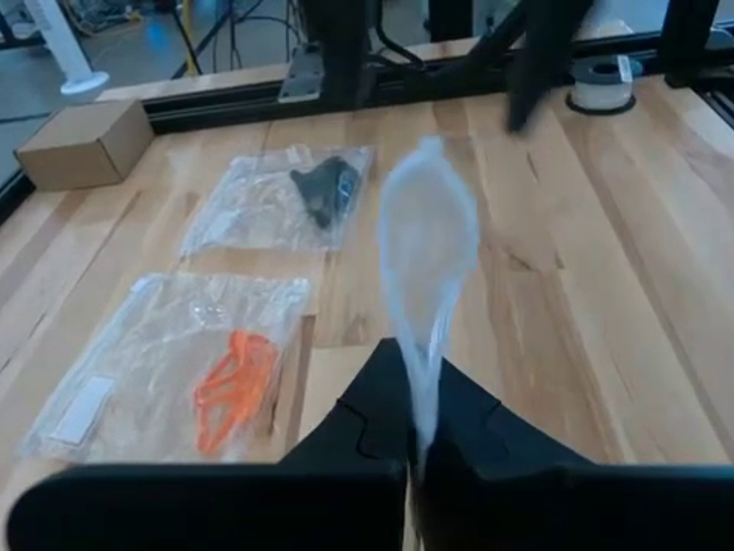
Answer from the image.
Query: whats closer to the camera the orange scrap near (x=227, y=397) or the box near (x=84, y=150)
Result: the orange scrap
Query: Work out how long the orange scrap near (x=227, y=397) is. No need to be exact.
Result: roughly 3 inches
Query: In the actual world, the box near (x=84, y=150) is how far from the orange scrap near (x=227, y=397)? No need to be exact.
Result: roughly 14 inches
